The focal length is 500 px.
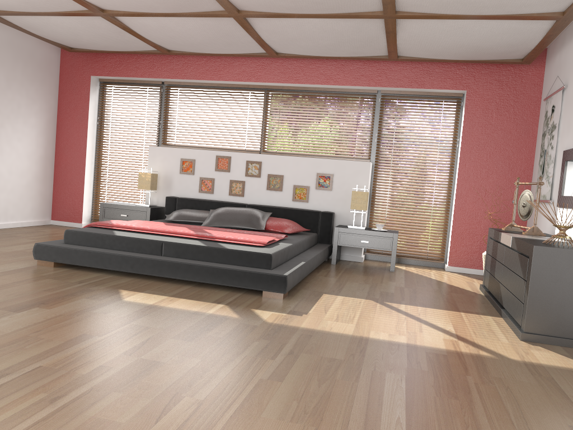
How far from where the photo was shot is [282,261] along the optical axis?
417cm

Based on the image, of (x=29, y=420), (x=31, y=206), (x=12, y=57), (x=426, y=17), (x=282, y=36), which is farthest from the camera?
(x=31, y=206)

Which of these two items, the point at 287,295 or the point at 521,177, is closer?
the point at 287,295

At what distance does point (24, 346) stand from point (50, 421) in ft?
2.58

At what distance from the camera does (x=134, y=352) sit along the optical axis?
2.36 metres

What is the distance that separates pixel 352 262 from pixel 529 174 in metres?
2.21

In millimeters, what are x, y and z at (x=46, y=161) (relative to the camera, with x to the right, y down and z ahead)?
(-3308, -736, 6830)

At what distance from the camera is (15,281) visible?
3527 mm

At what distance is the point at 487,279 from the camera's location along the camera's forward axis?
15.1 feet

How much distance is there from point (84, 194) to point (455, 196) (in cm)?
492

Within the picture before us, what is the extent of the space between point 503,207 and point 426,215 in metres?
0.86

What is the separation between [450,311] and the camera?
3786mm

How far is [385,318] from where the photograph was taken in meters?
3.38

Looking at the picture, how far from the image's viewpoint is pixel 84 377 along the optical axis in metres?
2.03

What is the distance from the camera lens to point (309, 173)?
19.9 ft

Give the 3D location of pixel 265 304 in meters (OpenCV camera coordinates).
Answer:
(-0.15, 0.63, 3.49)

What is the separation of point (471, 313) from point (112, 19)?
172 inches

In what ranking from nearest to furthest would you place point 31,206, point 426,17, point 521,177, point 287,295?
point 287,295
point 426,17
point 521,177
point 31,206

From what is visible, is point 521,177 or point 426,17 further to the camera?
point 521,177

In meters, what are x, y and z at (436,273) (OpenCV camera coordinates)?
(1.69, 0.66, 5.58)

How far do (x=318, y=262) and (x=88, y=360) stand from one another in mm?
3005

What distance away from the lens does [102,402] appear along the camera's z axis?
1.82 metres

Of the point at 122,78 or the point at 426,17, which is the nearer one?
the point at 426,17
